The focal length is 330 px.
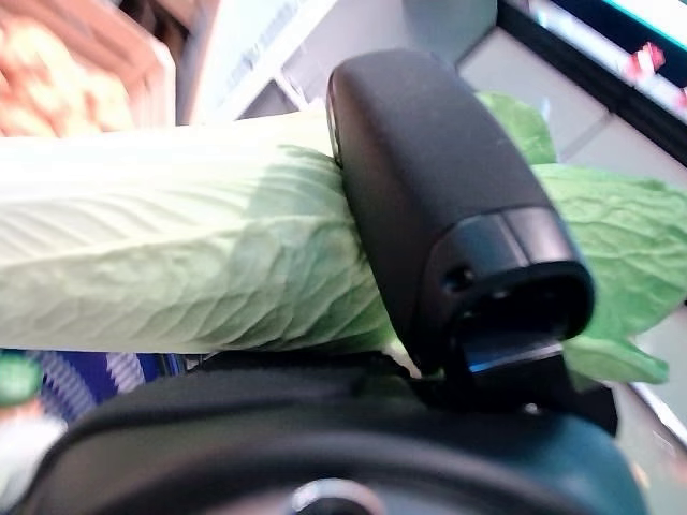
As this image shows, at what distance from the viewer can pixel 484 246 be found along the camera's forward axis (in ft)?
0.164

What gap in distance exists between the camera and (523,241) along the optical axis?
50mm

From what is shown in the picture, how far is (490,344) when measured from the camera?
5.4 centimetres

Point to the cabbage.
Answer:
(184, 274)

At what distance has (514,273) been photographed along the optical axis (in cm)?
4.8

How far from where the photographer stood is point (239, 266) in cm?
8.4

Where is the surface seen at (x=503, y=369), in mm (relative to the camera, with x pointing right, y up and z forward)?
(26, -19, 51)

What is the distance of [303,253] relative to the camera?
0.083m

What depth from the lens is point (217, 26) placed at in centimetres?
60.1

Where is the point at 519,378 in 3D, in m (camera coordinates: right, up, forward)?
(0.029, -0.021, 0.052)

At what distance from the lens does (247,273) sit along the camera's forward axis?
8.3 cm
